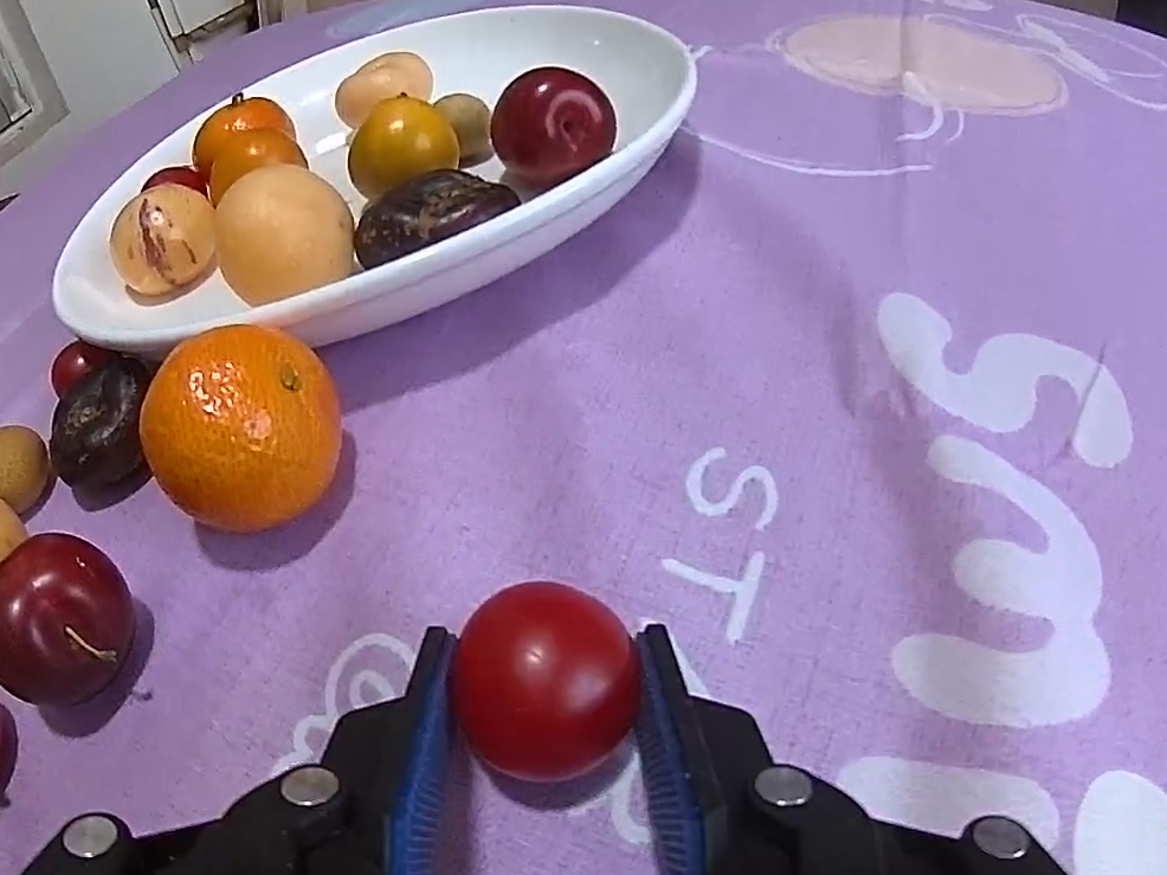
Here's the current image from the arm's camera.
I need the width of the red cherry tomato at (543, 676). 3.0 centimetres wide.
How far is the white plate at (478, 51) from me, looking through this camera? 31.4 centimetres or so.
